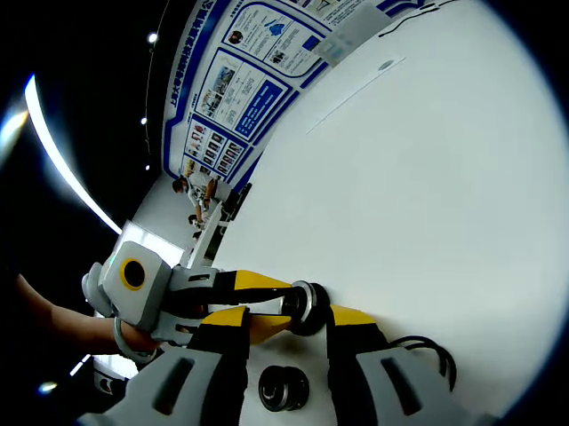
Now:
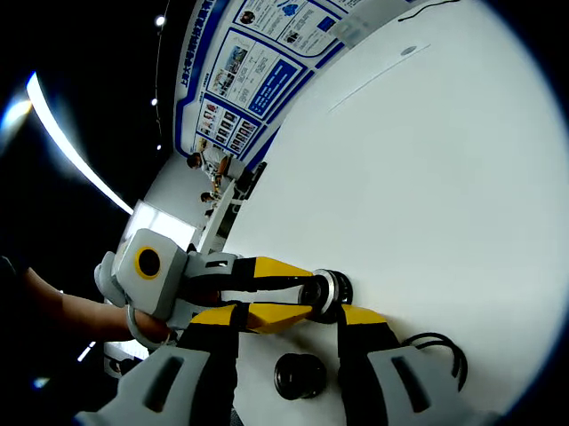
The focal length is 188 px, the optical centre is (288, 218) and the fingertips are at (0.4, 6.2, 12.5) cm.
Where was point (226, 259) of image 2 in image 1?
[208, 273]
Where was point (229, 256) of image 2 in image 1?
[211, 269]
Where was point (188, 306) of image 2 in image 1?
[171, 318]
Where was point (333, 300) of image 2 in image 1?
[312, 309]
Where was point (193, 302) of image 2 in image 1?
[177, 314]
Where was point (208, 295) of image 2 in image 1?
[192, 308]
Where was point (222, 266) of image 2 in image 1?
[204, 280]
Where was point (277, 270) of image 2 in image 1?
[257, 282]
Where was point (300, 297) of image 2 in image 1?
[280, 308]
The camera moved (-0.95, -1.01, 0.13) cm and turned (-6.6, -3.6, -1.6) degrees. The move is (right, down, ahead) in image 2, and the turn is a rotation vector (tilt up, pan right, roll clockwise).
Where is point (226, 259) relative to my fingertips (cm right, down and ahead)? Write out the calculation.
Match in image 1: (208, 273)
Lens distortion: too large to triangulate
Depth ≈ 16.3 cm
Right of the camera ≈ -5.7 cm
Down from the camera ≈ 3.7 cm
Offset = (right, down, depth) − fingertips = (-5.7, 3.7, 16.3) − (0.4, 6.2, 12.5) = (-6.1, -2.5, 3.8) cm
Would closing now pinch that exact spot? no
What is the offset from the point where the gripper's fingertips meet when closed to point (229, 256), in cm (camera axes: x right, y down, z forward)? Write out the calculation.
Match in image 1: (211, 269)
Lens distortion: too large to triangulate
Depth ≈ 16.6 cm
Right of the camera ≈ -5.4 cm
Down from the camera ≈ 3.4 cm
Offset = (right, down, depth) − fingertips = (-5.4, 3.4, 16.6) − (0.4, 6.2, 12.5) = (-5.8, -2.8, 4.1) cm
Would closing now pinch that exact spot? no
